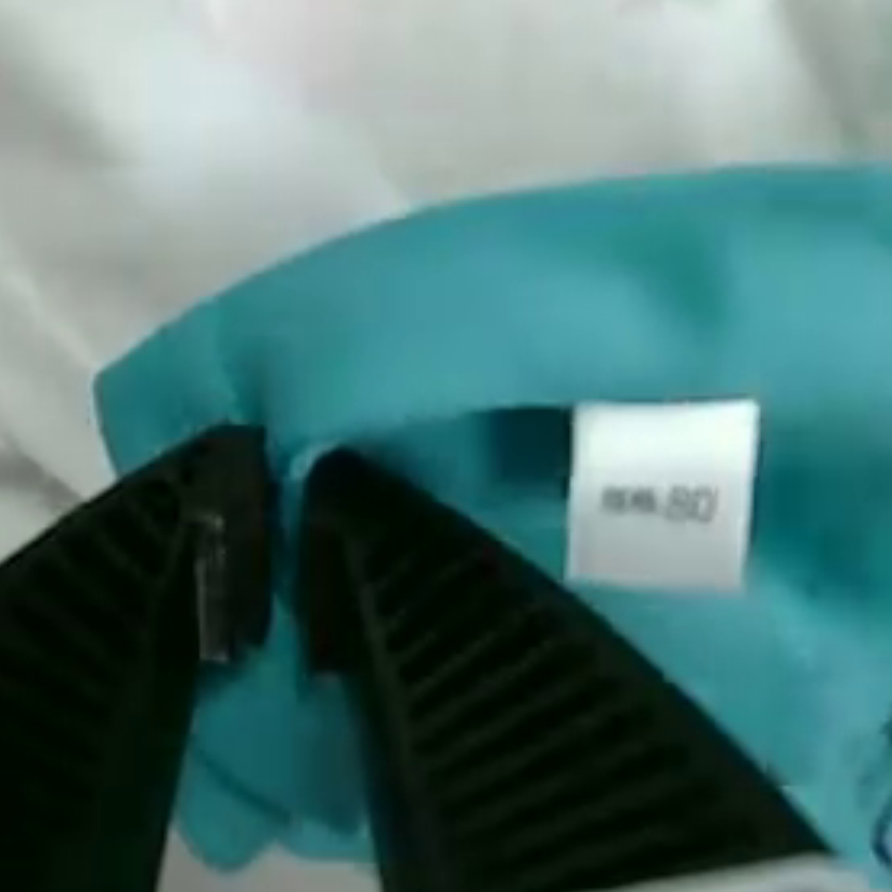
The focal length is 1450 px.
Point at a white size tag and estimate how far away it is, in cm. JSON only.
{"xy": [658, 471], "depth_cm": 13.1}
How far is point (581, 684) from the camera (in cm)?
9.8
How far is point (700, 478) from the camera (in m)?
0.131
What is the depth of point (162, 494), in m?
0.123
